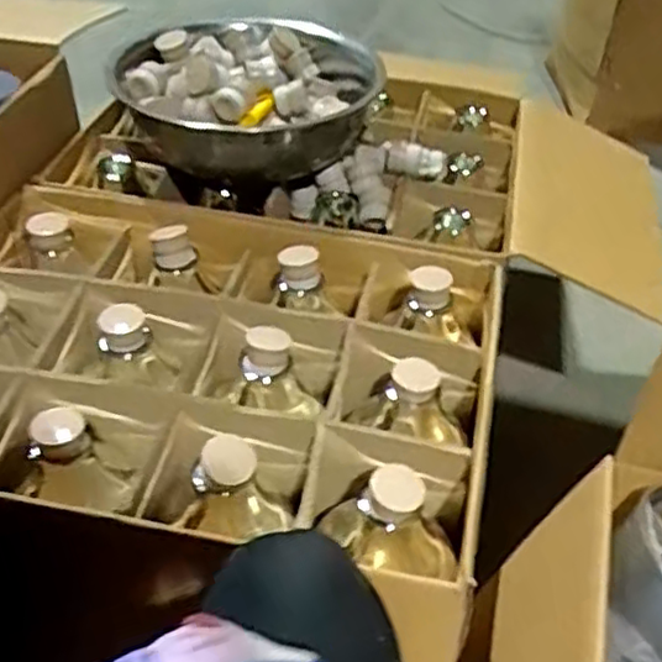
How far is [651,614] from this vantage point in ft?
1.805

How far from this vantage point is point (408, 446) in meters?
0.712

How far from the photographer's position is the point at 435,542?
686mm

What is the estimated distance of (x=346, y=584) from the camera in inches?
19.07

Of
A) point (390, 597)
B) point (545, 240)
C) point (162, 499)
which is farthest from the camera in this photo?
point (545, 240)

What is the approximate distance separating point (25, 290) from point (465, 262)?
0.455 m

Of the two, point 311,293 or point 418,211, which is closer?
point 311,293

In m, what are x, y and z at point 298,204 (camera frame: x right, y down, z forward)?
(-0.040, -0.154, 1.020)

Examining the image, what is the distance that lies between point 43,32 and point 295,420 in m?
0.660

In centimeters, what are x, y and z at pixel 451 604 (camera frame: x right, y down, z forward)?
(8.8, 20.1, 60.5)

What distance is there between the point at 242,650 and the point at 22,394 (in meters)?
0.409

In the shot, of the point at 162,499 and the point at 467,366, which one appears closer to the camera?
the point at 162,499

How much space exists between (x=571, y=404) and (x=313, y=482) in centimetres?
66.7

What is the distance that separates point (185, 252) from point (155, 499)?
0.879 ft

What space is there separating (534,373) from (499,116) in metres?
0.379

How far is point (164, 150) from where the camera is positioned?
911mm

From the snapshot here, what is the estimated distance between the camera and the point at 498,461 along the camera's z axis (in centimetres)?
112.7

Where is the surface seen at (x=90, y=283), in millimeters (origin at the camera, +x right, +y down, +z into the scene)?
(-237, -47, 821)

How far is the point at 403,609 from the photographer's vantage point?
2.001ft

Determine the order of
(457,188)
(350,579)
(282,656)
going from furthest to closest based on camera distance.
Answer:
(457,188) > (350,579) > (282,656)

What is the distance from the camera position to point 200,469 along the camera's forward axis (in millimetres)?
672

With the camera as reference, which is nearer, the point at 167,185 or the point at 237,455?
the point at 237,455

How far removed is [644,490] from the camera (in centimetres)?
58.3
